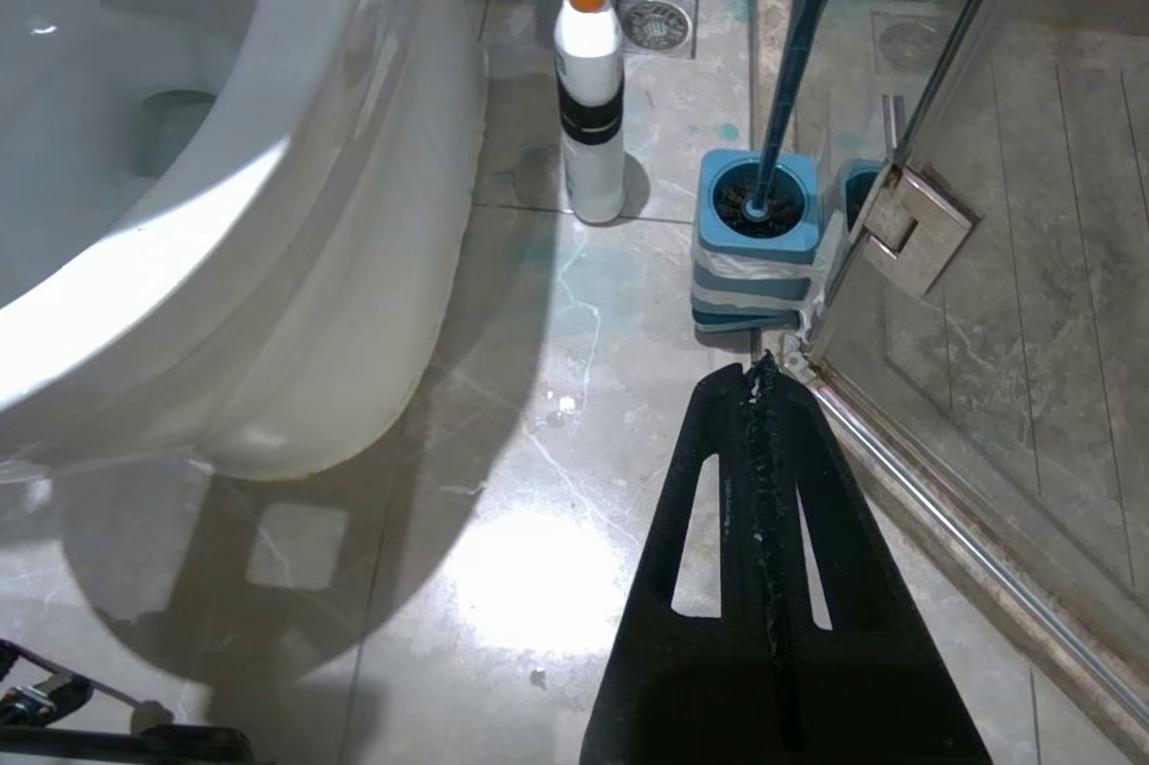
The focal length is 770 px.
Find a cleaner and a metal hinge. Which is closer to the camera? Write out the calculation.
Cleaner: at (592, 119), depth ≈ 66.6 cm
Metal hinge: at (916, 221), depth ≈ 48.4 cm
Depths: 48.4 < 66.6
Closer to the camera: metal hinge
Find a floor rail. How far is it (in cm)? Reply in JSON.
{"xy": [1040, 618], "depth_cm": 64.1}
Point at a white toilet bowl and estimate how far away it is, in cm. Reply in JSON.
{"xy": [206, 238], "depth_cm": 34.4}
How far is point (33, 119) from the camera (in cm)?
52.6
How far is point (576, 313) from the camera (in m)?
0.780
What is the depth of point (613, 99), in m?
0.663
